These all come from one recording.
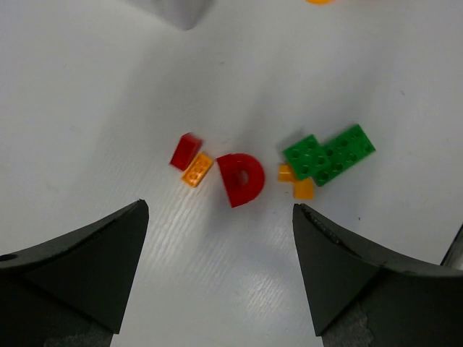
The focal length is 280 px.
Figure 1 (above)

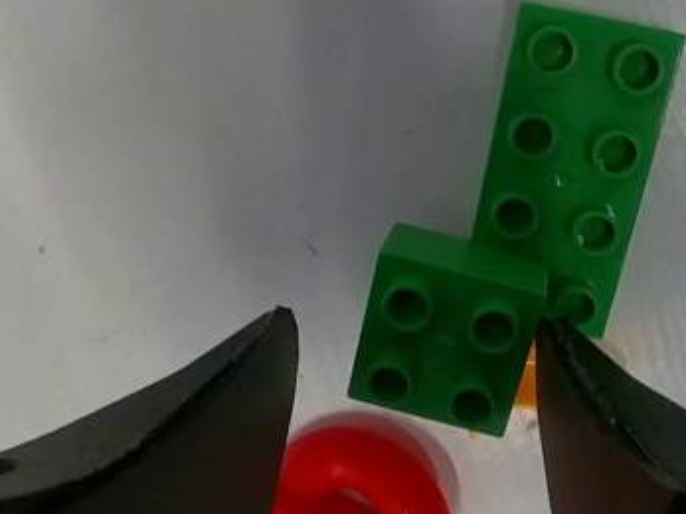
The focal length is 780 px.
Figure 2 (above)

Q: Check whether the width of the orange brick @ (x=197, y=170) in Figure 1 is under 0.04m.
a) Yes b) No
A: a) Yes
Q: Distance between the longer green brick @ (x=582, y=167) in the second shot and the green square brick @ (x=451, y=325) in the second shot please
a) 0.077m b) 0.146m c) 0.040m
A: c) 0.040m
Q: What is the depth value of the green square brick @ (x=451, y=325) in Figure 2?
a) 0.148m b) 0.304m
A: a) 0.148m
